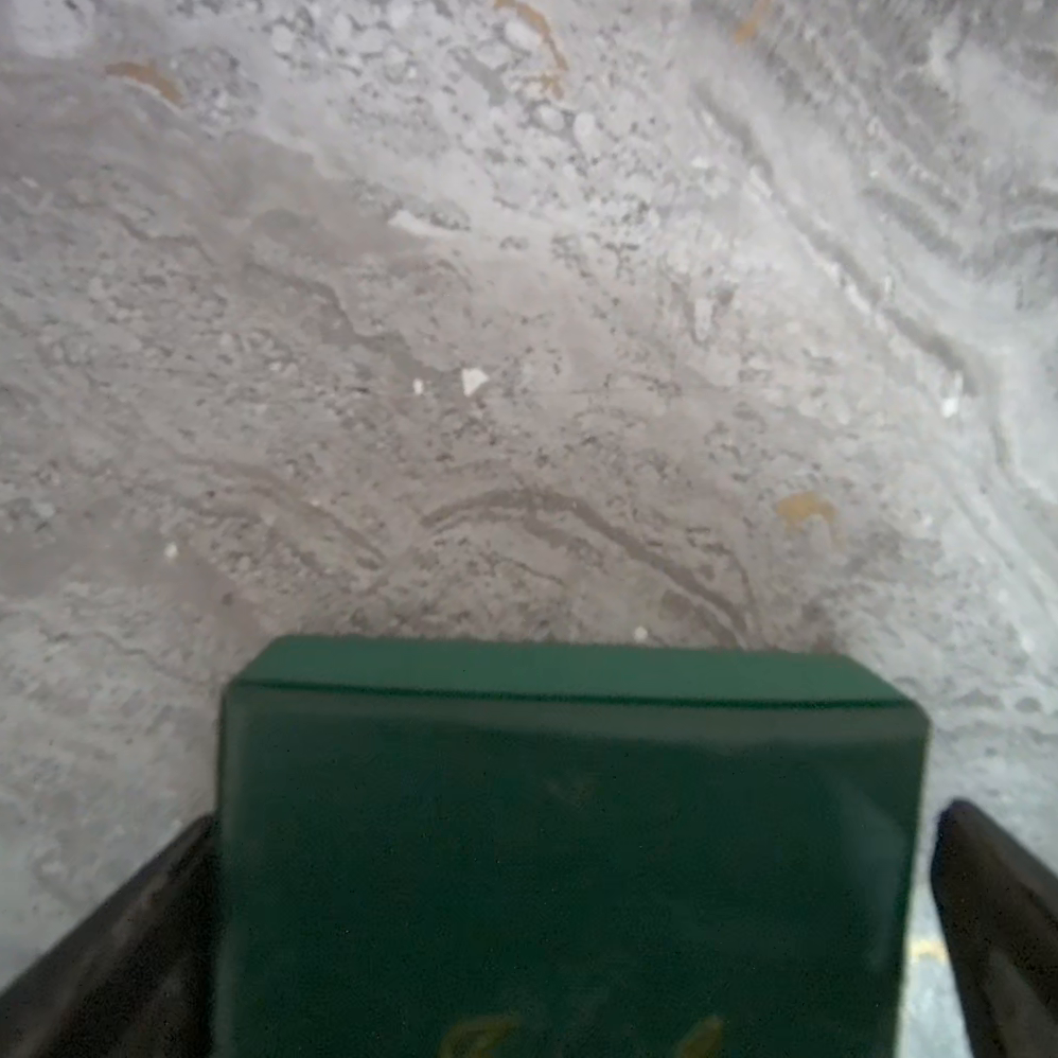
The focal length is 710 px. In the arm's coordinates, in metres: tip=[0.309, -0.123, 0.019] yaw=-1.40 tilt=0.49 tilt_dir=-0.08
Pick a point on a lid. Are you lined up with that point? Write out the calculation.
Lid: at (568, 743)
Spot straight below the gripper: (586, 840)
Error right in the image ≈ -0.005 m
Error up in the image ≈ 0.019 m
Image right, in the arm's axes = (cos(yaw), sin(yaw)) = (cos(-1.40), sin(-1.40)) = (0.170, -0.985)
Image up, in the arm's axes = (-sin(yaw), cos(yaw)) = (0.985, 0.170)
Move = error right · image right + error up · image up = -0.005 · (0.170, -0.985) + 0.019 · (0.985, 0.170) = (0.018, 0.008) m
Target = tip + move = (0.309, -0.123) + (0.018, 0.008) = (0.327, -0.115) m
Length of the move = √(0.018² + 0.008²) = 0.01970 m
Lined up (within 0.02 m)? 0.01970 < 0.02, so yes
